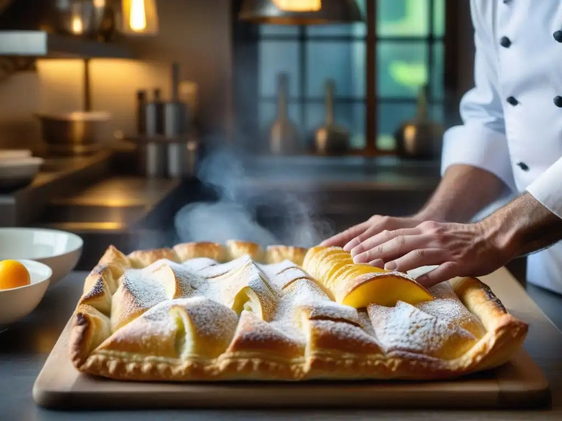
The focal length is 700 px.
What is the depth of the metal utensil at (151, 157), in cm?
417.6
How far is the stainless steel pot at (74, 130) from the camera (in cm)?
371.7
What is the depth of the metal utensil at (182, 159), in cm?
414.8
